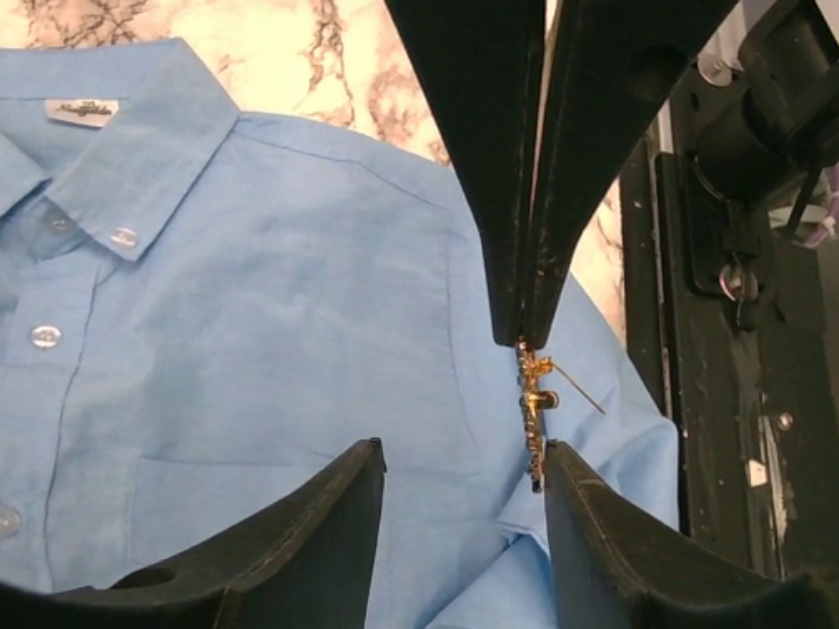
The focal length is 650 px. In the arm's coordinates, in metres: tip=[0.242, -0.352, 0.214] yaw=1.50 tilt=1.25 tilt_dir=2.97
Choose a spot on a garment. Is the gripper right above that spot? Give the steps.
Garment: pixel (208, 295)
Where the gripper would land: (365, 540)
Offset right in the picture ~ -0.085 m
Offset up in the picture ~ 0.114 m
Picture right, in the arm's axes = (cos(yaw), sin(yaw)) = (cos(1.50), sin(1.50)) = (0.071, 0.997)
Picture up, in the arm's axes = (-sin(yaw), cos(yaw)) = (-0.997, 0.071)
Move = offset right * picture right + offset up * picture up = -0.085 * (0.071, 0.997) + 0.114 * (-0.997, 0.071) = (-0.120, -0.077) m
New position = tip + move = (0.242, -0.352) + (-0.120, -0.077) = (0.122, -0.429) m
Length of the move = sqrt((-0.120)**2 + (-0.077)**2) = 0.143 m
Lined up (within 0.02 m)? 0.143 >= 0.02, so no
